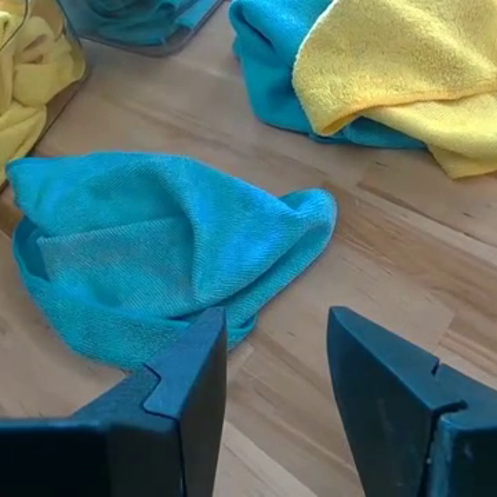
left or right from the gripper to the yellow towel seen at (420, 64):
right
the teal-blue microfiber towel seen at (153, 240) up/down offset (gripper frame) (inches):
1.9 down
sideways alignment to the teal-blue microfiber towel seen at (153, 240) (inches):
2.8 to the left
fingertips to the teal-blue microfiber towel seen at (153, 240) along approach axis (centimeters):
19.7
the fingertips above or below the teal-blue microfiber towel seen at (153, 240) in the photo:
below
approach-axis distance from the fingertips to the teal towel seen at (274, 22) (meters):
0.272
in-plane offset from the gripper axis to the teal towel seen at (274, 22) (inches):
0.5 to the right / 3.8 up
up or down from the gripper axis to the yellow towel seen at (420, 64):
up
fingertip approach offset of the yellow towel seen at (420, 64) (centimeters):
22.1
